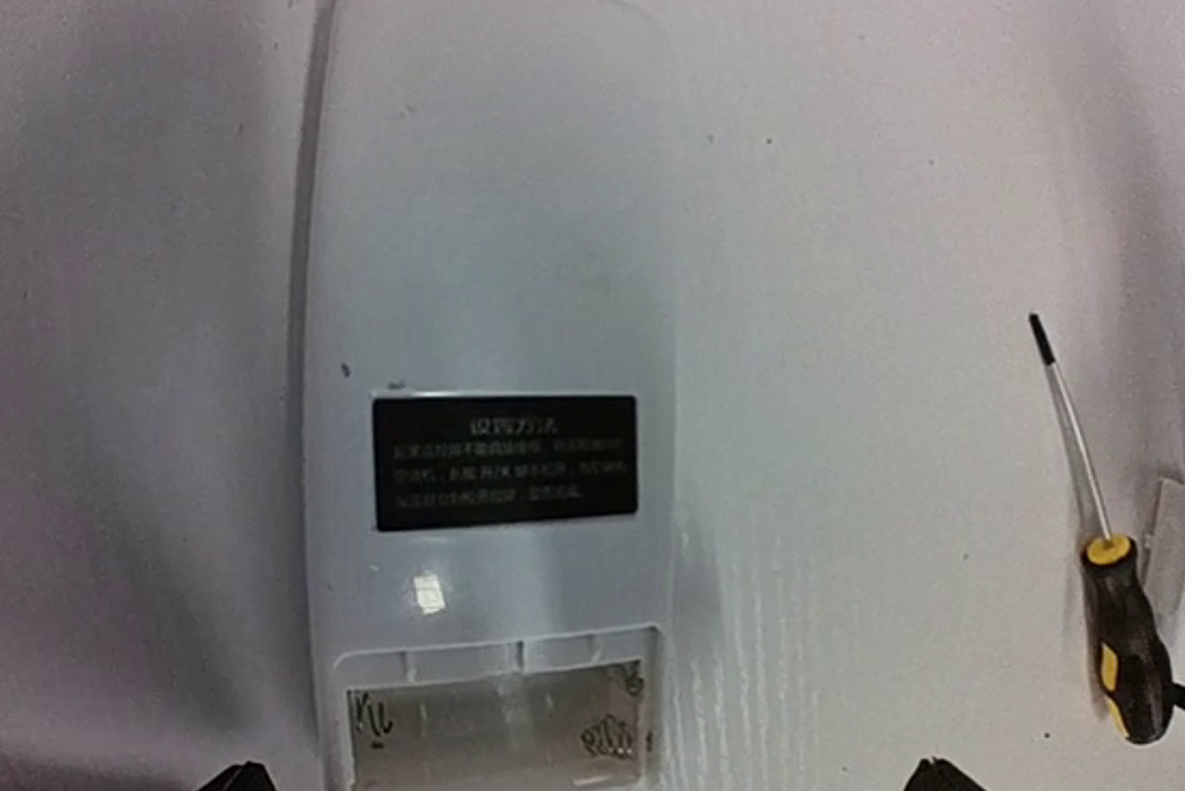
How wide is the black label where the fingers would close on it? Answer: 1.7 centimetres
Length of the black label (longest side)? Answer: 3.7 centimetres
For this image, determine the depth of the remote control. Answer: 9.7 centimetres
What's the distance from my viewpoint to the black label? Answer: 9.8 centimetres
